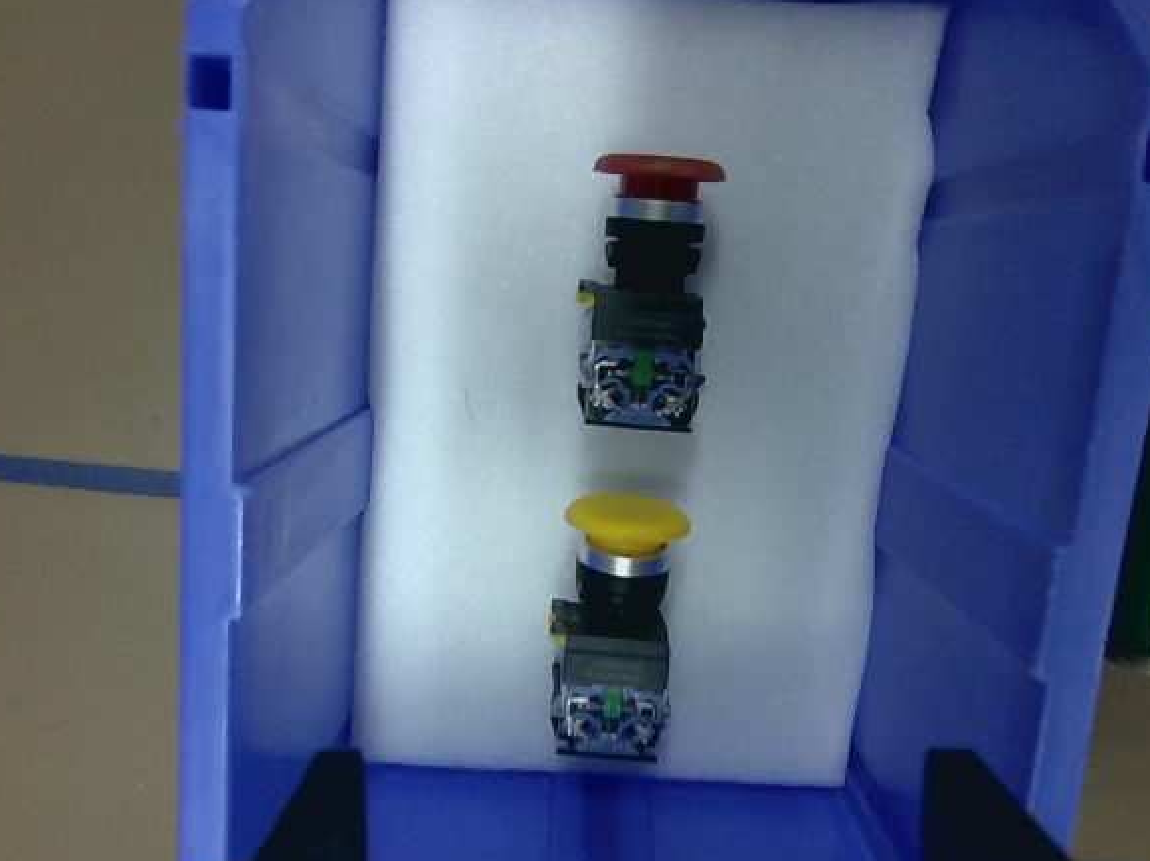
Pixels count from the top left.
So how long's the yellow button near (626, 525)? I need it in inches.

about 1.5in

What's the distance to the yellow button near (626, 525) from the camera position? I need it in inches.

about 11.0in

